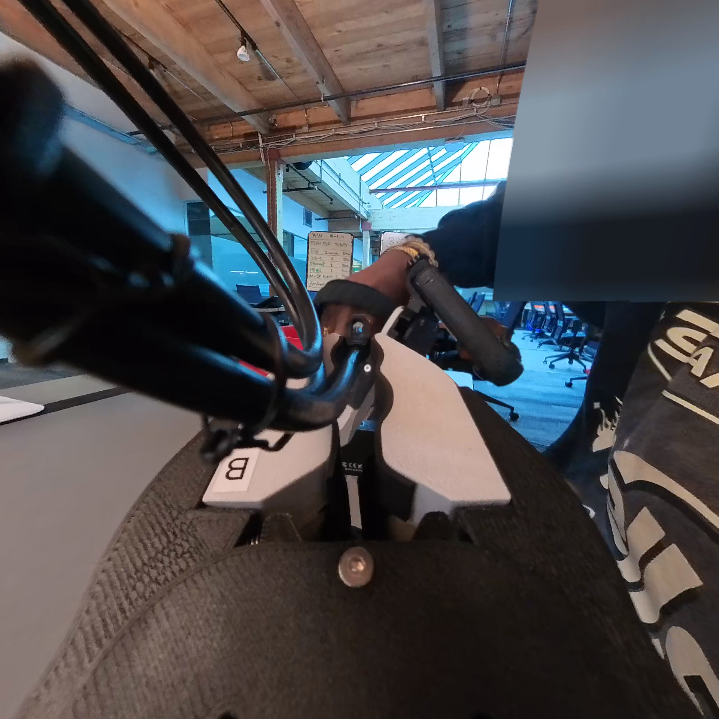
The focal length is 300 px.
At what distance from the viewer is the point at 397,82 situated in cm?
366.4

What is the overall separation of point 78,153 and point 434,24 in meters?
4.389

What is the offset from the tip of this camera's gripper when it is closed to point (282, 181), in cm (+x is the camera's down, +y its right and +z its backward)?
(-277.7, -121.2, -458.7)

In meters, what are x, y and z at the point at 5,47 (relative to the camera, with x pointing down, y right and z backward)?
(-3.253, -3.694, -3.144)

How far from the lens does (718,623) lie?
4.10 inches

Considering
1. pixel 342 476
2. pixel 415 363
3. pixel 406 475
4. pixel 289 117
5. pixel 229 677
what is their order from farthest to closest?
pixel 289 117, pixel 342 476, pixel 415 363, pixel 406 475, pixel 229 677

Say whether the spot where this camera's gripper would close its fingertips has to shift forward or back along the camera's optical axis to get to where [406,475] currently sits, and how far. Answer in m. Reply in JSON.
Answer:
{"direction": "back", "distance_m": 0.075}

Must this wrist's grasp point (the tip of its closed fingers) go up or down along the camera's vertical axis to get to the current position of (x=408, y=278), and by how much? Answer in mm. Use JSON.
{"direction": "up", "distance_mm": 61}

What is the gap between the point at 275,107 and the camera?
12.396ft

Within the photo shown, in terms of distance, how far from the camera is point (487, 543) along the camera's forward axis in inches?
2.20

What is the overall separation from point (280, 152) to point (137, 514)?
18.271ft

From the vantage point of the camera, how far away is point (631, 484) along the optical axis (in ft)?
0.557

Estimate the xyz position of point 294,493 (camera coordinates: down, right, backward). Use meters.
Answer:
(0.029, -0.014, -0.066)

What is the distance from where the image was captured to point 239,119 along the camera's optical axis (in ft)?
14.690

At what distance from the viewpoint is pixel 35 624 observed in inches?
6.03

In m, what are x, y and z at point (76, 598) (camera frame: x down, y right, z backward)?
(0.132, -0.156, -0.167)

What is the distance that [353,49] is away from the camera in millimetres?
3201

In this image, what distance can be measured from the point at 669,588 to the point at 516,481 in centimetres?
13.0

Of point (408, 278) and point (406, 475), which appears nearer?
point (406, 475)

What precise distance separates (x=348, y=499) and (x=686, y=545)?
199mm

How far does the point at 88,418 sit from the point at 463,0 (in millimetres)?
4104

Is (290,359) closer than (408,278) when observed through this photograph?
Yes

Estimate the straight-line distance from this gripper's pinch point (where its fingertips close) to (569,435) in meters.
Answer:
0.272

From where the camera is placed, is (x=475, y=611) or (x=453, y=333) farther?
(x=453, y=333)

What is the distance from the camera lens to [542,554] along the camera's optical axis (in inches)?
2.14

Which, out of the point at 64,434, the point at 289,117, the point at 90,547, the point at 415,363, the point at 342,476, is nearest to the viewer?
the point at 415,363

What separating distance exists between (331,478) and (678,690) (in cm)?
6.1
